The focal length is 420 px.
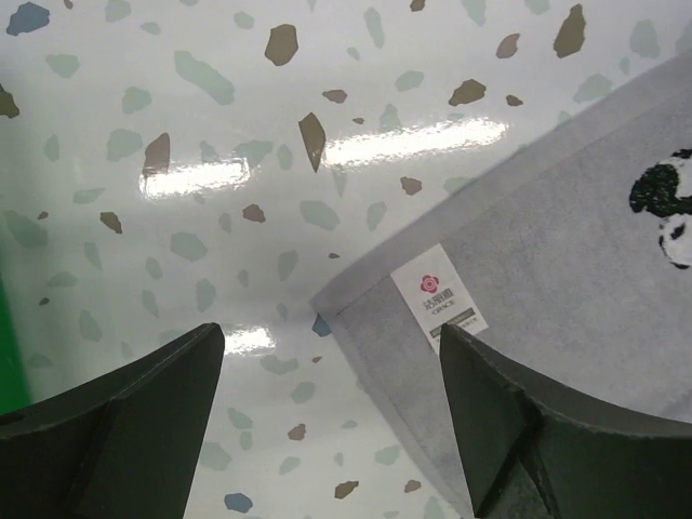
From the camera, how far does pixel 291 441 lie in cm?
22.8

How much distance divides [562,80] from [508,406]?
0.608 feet

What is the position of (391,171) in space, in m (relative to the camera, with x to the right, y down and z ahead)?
(0.019, -0.045, 0.208)

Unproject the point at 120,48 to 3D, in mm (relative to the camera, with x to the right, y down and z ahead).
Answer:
(-105, -97, 188)

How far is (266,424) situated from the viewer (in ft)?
0.740

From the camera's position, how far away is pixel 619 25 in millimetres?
206

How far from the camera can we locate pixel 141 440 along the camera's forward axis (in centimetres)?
8.9

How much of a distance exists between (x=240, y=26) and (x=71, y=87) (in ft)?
0.267

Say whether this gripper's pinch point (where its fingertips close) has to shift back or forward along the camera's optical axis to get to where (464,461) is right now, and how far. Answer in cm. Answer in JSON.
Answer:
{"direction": "back", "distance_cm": 2.8}

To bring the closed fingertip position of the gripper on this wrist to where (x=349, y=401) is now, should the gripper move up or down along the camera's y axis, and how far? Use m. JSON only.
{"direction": "down", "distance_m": 0.050}

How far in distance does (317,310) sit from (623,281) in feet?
0.549

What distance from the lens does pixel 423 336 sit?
0.737ft

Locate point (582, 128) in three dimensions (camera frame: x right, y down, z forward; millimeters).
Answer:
(117, -69, 213)

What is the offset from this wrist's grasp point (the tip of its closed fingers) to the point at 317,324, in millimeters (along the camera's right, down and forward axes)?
(-10, 8, 70)

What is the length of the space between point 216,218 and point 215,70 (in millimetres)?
68

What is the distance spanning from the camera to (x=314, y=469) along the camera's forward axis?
233 millimetres

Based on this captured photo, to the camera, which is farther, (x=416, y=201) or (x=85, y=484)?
(x=416, y=201)

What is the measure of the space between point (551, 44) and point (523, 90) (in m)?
0.025

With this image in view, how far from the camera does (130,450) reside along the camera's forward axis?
0.085 metres

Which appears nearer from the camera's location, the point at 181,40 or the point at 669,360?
the point at 181,40

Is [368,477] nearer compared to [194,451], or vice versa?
[194,451]

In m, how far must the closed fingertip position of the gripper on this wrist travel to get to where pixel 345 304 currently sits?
0.070

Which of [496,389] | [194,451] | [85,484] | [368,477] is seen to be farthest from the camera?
[368,477]

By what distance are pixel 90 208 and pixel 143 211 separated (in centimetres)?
2.4

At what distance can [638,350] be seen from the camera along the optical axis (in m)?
0.236

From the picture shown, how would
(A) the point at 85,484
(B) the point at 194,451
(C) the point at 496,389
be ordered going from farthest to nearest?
(B) the point at 194,451 → (C) the point at 496,389 → (A) the point at 85,484

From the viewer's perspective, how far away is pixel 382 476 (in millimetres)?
237
